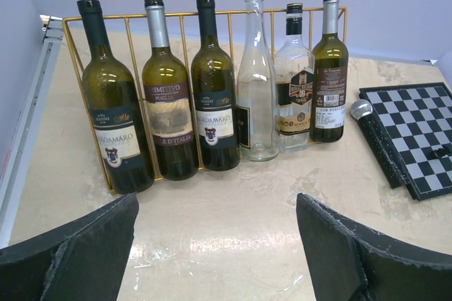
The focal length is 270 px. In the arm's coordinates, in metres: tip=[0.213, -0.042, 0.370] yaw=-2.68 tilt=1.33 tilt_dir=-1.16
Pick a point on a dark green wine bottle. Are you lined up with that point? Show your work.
Dark green wine bottle: at (211, 70)
Spot straight below the gripper: (183, 263)
Gap right in the picture ~ 0.014 m
Gap up in the picture ~ 0.275 m
Picture right, in the arm's axes = (cos(yaw), sin(yaw)) = (cos(-2.68), sin(-2.68)) = (-0.895, -0.445)
Picture up, in the arm's axes = (-sin(yaw), cos(yaw)) = (0.445, -0.895)
Move = gap right * picture right + gap up * picture up = 0.014 * (-0.895, -0.445) + 0.275 * (0.445, -0.895) = (0.110, -0.252) m
Goal = tip + move = (0.213, -0.042) + (0.110, -0.252) = (0.323, -0.294) m
Distance to move = sqrt(0.110**2 + (-0.252)**2) = 0.275 m
Lined up (within 0.02 m)? 0.275 >= 0.02, so no
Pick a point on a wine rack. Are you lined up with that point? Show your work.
Wine rack: at (126, 18)
Spot straight below the gripper: (183, 263)
Gap right in the picture ~ -0.121 m
Gap up in the picture ~ 0.320 m
Picture right, in the arm's axes = (cos(yaw), sin(yaw)) = (cos(-2.68), sin(-2.68)) = (-0.895, -0.445)
Picture up, in the arm's axes = (-sin(yaw), cos(yaw)) = (0.445, -0.895)
Move = gap right * picture right + gap up * picture up = -0.121 * (-0.895, -0.445) + 0.320 * (0.445, -0.895) = (0.251, -0.233) m
Goal = tip + move = (0.213, -0.042) + (0.251, -0.233) = (0.464, -0.275) m
Distance to move = sqrt(0.251**2 + (-0.233)**2) = 0.342 m
Lined up (within 0.02 m)? 0.342 >= 0.02, so no
